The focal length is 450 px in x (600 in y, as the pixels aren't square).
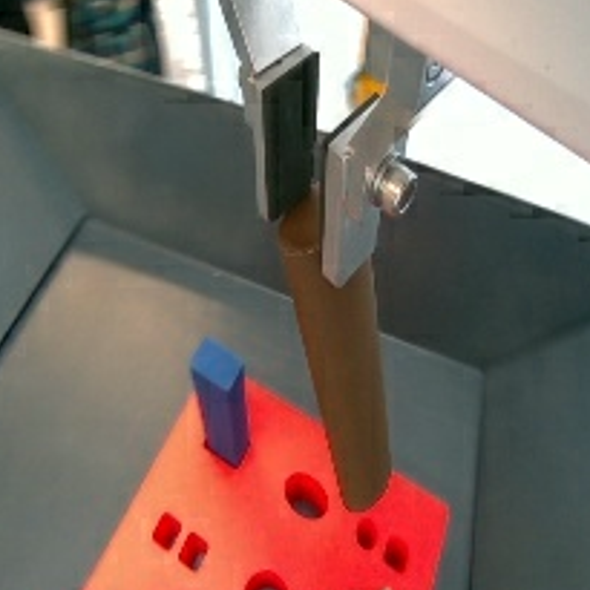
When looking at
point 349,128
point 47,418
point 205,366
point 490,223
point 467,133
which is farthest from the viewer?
point 467,133

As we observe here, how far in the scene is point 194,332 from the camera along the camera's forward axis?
48.9cm

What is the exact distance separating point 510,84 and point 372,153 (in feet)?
0.163

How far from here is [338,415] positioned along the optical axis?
204 mm

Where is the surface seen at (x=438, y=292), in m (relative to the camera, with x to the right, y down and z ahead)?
(0.146, -0.002, 0.457)

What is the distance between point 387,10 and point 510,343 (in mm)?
440

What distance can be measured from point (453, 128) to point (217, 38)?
0.871 feet

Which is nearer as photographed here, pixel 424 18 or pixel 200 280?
pixel 424 18

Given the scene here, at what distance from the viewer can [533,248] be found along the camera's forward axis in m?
0.404

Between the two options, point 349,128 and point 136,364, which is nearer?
point 349,128

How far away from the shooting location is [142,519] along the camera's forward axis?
349mm

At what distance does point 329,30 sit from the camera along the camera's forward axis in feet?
1.473

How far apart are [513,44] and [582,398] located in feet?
1.314

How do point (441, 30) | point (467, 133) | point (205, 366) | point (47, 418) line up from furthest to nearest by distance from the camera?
point (467, 133)
point (47, 418)
point (205, 366)
point (441, 30)

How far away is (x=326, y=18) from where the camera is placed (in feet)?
1.457

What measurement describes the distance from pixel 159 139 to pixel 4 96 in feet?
0.641

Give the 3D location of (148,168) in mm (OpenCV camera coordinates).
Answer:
(-162, -105, 498)

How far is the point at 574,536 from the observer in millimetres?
339

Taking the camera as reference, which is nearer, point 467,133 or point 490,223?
point 490,223

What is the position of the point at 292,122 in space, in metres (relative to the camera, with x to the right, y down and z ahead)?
(-0.001, -0.040, 0.141)

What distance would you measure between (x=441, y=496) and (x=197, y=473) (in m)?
0.227

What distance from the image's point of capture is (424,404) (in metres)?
0.461

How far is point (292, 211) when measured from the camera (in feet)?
0.527
